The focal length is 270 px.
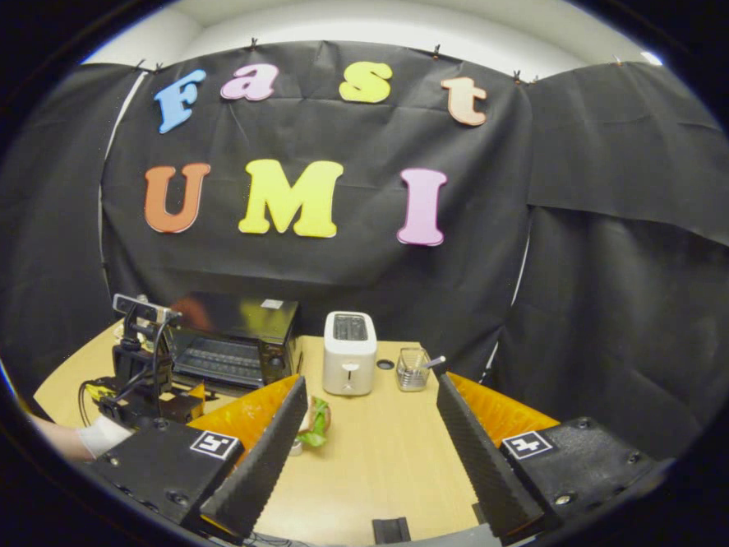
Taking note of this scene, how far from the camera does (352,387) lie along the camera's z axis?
1.924 ft

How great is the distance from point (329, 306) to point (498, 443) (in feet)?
3.02

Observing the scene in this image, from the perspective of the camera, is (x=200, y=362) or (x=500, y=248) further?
(x=500, y=248)

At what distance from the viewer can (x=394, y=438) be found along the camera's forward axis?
466 millimetres

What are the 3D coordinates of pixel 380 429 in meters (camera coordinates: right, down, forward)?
(0.036, 0.392, 0.490)

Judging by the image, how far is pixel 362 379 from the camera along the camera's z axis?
23.15 inches

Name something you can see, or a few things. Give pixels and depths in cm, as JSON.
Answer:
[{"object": "oven", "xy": [237, 337], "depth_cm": 48.8}, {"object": "food", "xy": [315, 419], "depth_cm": 41.2}, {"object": "toaster", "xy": [348, 352], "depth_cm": 56.0}]

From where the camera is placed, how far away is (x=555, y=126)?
66.5 cm

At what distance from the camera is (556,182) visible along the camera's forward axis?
726 mm

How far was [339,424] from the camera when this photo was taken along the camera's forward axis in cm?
49.3

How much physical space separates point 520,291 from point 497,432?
3.414 ft

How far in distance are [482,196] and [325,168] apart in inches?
23.88

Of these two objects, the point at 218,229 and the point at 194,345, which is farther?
the point at 218,229

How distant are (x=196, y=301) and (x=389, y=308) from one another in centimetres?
66.9

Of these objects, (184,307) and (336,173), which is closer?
(184,307)

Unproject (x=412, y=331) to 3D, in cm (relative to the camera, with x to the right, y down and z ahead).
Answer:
(18.9, 26.2, 101.2)

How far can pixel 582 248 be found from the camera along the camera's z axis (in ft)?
2.05

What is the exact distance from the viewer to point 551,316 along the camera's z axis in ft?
2.45
